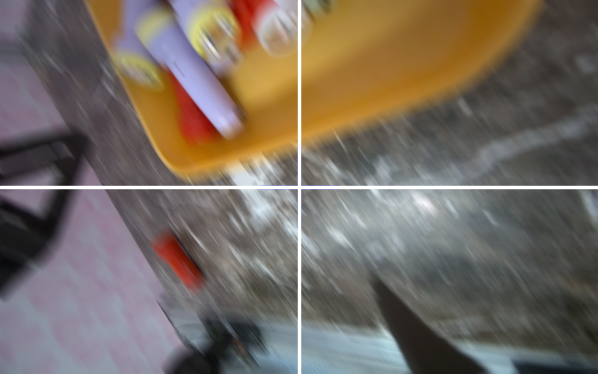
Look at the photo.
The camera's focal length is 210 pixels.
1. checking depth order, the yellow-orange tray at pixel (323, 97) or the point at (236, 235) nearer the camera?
The yellow-orange tray at pixel (323, 97)
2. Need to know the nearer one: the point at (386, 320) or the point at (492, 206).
The point at (386, 320)
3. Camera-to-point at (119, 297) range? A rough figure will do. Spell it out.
Twenty-three inches
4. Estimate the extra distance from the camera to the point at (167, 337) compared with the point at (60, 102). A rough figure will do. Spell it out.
Seven inches
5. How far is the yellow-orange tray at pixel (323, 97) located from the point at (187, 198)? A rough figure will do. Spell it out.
Twelve inches
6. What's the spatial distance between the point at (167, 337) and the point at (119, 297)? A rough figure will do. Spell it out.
Eight inches
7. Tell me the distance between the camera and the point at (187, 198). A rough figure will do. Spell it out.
Fifteen inches
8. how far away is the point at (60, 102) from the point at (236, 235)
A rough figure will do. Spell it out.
Twenty-two inches
